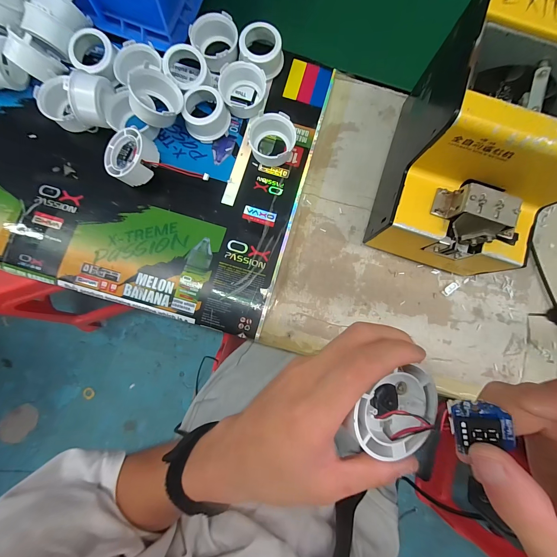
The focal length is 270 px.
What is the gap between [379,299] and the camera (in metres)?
0.311

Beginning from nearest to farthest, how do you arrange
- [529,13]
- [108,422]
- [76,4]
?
[529,13]
[76,4]
[108,422]

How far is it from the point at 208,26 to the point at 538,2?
1.015ft

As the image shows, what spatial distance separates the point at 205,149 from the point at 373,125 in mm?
208

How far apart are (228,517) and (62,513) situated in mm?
154

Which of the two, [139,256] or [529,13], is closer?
[529,13]

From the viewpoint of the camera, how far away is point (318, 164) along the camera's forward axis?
332 mm

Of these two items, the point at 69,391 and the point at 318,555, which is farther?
the point at 69,391

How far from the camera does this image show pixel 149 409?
0.961 metres

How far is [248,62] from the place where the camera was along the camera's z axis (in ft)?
1.016

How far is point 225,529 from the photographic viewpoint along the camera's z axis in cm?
28.2

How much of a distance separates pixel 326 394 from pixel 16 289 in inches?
29.64

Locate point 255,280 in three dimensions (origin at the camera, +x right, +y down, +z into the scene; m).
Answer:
(-0.025, 0.002, 0.303)

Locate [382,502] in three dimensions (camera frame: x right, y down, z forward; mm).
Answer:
(135, 292, 357)

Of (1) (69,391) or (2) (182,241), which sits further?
(1) (69,391)

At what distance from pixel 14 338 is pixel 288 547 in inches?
46.73

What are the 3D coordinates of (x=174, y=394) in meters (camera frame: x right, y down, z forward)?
(-0.370, 0.411, 0.968)

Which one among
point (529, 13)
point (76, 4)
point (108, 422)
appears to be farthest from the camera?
point (108, 422)

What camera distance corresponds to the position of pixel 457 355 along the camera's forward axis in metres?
0.303

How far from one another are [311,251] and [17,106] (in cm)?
39.0

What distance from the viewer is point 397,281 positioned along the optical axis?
315 millimetres

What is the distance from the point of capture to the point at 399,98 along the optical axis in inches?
13.48

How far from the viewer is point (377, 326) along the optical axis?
0.155 metres
